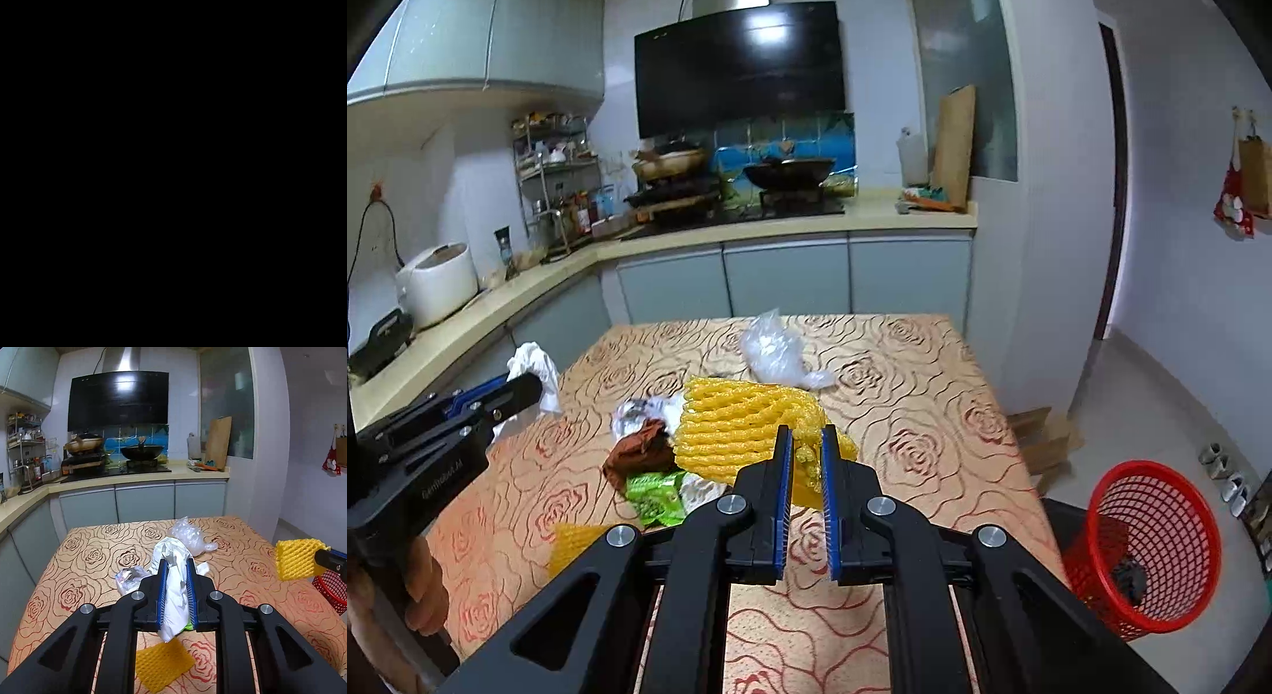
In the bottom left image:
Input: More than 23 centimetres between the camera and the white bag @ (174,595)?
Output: No.
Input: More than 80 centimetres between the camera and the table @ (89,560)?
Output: No.
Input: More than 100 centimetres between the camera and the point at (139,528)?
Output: No.
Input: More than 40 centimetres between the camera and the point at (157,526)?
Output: Yes.
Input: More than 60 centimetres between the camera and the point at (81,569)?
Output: No.
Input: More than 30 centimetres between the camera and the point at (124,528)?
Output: Yes.
